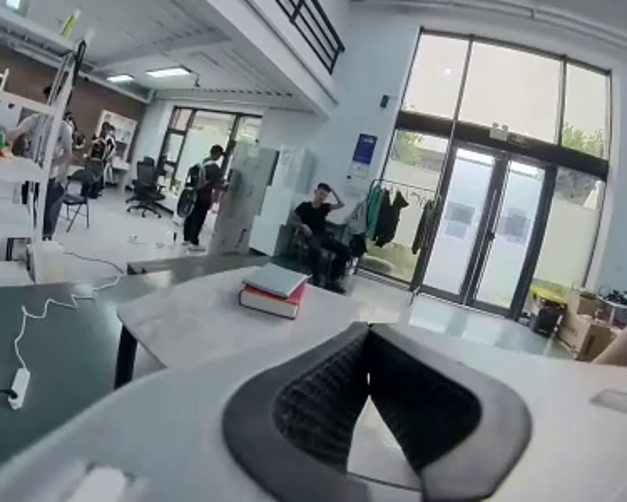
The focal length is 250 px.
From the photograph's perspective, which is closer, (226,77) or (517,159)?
(517,159)

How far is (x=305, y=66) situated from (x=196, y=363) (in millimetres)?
3347

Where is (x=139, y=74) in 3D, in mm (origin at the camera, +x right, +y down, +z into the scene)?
(-3861, -3431, 4111)

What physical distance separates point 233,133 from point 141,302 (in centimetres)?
523.0

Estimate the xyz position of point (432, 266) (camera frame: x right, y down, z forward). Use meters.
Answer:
(1.751, 0.286, 3.530)

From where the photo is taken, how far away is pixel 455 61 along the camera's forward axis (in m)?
2.890

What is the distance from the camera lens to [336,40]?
3228 millimetres

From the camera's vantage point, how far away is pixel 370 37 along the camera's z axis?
324.4 cm

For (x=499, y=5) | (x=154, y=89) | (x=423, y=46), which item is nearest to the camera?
(x=499, y=5)

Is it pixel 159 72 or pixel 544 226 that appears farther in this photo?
pixel 159 72

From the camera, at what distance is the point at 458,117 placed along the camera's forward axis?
3.019 metres

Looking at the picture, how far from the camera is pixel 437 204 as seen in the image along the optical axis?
10.920ft

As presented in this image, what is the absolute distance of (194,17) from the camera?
78.50 inches

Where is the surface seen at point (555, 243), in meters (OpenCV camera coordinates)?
(3.414, 0.060, 2.634)

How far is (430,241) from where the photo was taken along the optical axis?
347.1cm

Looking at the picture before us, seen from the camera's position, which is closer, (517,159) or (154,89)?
(517,159)

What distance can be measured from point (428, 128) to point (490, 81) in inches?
52.52

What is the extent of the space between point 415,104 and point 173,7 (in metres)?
3.539

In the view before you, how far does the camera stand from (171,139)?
5.851 meters

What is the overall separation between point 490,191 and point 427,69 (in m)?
2.267

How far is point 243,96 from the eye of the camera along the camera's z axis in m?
4.275

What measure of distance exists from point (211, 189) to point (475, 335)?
4041 millimetres

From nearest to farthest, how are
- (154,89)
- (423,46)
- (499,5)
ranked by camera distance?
(499,5)
(423,46)
(154,89)
